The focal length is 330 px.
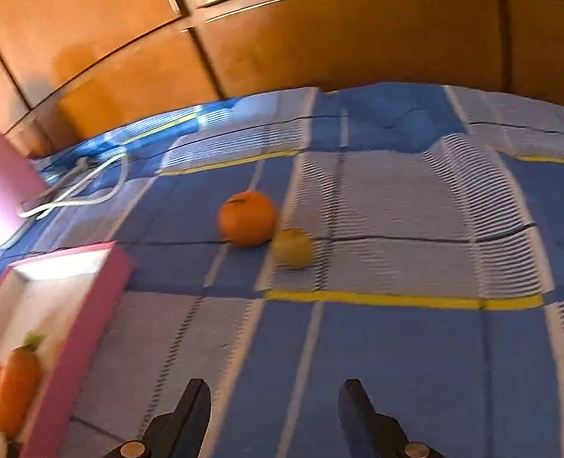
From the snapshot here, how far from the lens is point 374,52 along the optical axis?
1.186 ft

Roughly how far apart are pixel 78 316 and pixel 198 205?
0.145 m

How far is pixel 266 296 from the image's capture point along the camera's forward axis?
19.5 cm

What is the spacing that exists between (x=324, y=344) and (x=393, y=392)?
44 mm

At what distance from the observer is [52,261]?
0.262 m

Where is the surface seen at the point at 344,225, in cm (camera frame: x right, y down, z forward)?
(4.3, -0.3, 22.3)

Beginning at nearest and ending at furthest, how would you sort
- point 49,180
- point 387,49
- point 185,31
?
point 387,49 < point 185,31 < point 49,180

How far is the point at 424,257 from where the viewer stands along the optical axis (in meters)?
0.185

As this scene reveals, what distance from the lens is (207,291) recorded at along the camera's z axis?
8.25 inches

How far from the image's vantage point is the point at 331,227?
0.225 metres

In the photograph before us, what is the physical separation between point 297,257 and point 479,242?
0.115m

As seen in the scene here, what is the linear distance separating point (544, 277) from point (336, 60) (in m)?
0.348

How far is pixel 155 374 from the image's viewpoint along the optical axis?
0.168 m

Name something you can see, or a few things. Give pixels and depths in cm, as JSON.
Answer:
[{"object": "pink-rimmed tray", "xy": [88, 320], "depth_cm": 19.0}, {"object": "small yellow fruit", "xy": [293, 247], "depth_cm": 19.5}]

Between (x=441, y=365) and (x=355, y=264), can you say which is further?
(x=355, y=264)

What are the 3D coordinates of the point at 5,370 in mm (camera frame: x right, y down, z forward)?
(-204, 90, 161)

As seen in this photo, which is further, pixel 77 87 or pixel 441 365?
pixel 77 87

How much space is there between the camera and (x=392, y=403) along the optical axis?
12.6cm
